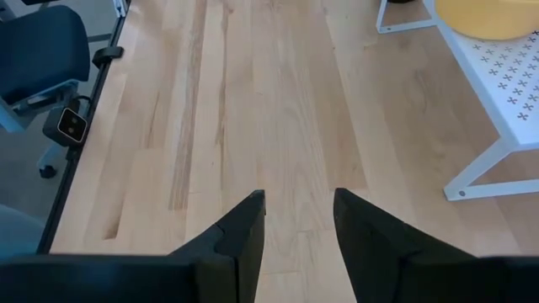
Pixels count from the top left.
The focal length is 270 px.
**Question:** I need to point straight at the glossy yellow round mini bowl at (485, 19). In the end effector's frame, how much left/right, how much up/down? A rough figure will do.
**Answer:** right by 0.17 meters, then up by 0.08 meters

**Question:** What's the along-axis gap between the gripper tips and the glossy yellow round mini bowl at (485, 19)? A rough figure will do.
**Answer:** 0.16 meters

